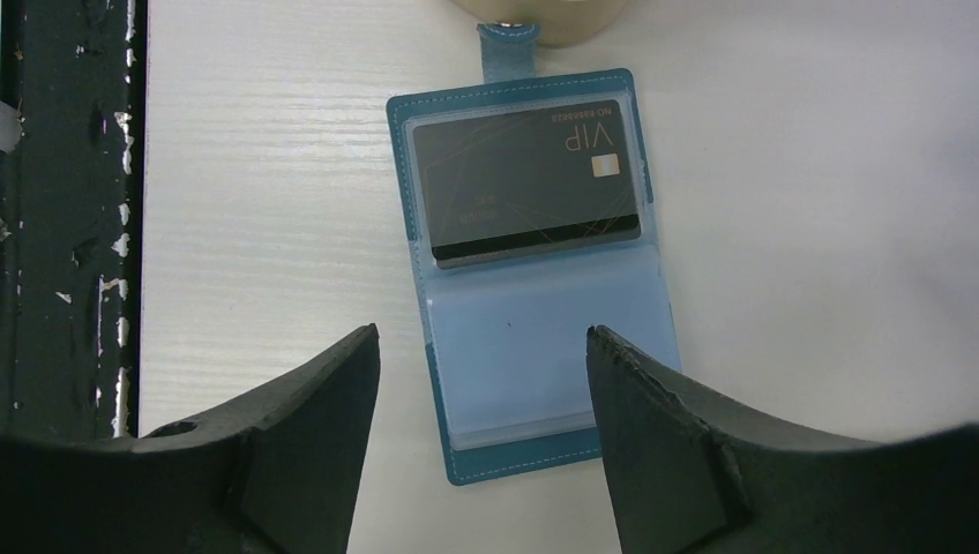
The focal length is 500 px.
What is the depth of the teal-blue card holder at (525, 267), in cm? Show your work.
Real size ≈ 10.1 cm
Opposite edges: (412, 265), (655, 225)
Size in the image = √((655 − 412)² + (265 − 225)²) = 246 px
Distance from the camera = focal length × real size / size in the image = 500 × 10.1 / 246 = 20.5 cm
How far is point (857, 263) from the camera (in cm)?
22.0
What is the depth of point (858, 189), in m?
0.221
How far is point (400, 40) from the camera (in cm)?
20.5
